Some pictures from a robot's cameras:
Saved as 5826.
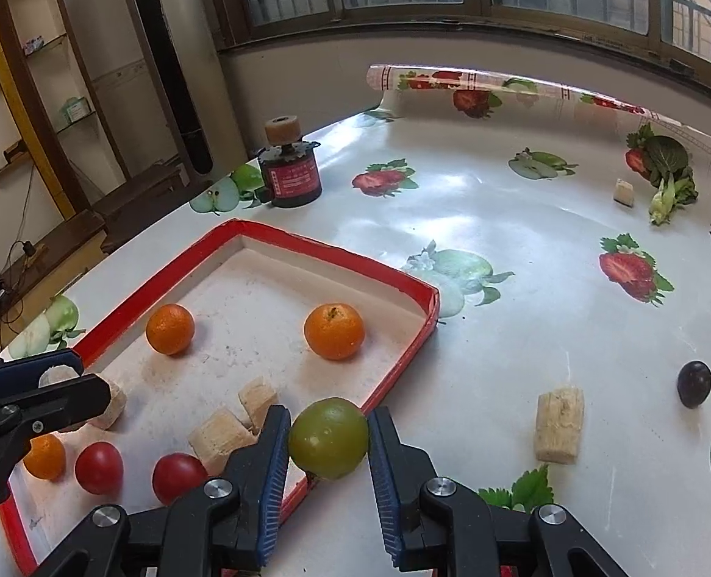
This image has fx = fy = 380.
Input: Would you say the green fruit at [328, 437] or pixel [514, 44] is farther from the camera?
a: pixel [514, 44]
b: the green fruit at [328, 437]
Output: a
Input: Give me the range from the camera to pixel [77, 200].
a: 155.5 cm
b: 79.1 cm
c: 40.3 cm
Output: a
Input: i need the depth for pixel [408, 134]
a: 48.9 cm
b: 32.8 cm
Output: a
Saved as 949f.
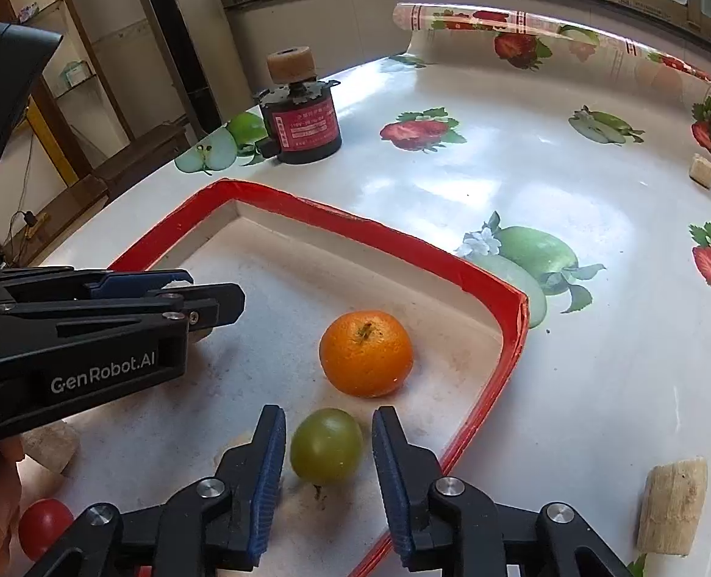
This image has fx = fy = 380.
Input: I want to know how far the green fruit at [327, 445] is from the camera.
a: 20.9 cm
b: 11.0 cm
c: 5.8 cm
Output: b
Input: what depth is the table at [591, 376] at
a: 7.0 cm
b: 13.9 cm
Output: b
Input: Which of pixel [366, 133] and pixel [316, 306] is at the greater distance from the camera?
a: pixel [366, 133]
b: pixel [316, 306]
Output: a
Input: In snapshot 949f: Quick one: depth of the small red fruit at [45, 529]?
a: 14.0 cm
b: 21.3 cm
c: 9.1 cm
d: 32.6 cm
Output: c
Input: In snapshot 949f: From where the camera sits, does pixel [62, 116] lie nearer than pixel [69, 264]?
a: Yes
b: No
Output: b
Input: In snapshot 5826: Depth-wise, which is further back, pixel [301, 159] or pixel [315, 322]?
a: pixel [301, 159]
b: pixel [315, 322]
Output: a
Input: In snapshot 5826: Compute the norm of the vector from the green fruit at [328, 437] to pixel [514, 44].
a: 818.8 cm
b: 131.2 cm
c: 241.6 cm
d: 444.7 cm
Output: b
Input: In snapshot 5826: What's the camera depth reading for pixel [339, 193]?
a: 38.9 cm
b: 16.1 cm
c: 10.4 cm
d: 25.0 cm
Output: a
